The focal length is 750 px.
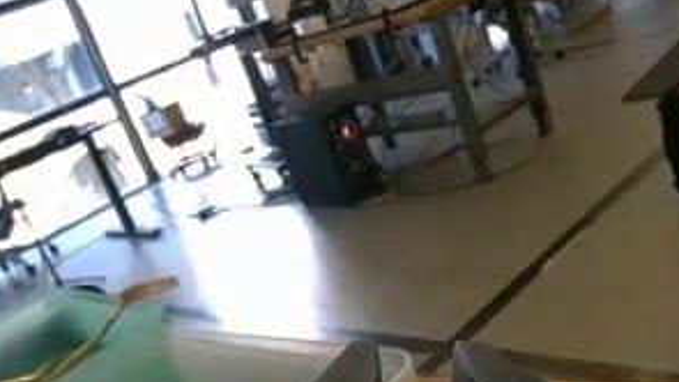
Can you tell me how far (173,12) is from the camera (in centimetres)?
512.1

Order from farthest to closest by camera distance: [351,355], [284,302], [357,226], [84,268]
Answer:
[84,268]
[357,226]
[284,302]
[351,355]

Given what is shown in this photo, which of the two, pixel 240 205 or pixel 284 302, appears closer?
pixel 284 302

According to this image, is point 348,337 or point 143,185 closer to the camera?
point 348,337

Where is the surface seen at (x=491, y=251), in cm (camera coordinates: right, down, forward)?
(52.1, 21.0, 254.9)

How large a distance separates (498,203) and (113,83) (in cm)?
289.0

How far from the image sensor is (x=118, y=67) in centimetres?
494.5

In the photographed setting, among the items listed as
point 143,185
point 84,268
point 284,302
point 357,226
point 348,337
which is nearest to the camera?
point 348,337

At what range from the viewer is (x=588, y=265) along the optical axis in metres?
2.228

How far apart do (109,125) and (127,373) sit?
4.247 meters

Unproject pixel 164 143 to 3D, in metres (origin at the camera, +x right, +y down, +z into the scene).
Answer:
(-1.123, -0.296, 4.913)

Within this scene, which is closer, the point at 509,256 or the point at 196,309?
the point at 509,256

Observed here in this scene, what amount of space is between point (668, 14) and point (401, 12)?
2214mm

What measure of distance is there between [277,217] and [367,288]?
125.3cm

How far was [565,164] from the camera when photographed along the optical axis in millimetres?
3042

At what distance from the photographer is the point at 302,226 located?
11.527 ft

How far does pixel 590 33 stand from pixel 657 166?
91.35 inches

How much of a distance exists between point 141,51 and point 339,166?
2.066 metres

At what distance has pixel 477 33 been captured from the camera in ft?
12.313

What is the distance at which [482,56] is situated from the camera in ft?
12.877

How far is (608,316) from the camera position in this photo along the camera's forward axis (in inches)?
76.45

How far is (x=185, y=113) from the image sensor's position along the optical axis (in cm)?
503.2

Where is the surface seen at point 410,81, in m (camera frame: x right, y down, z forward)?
(0.307, -0.460, 3.240)
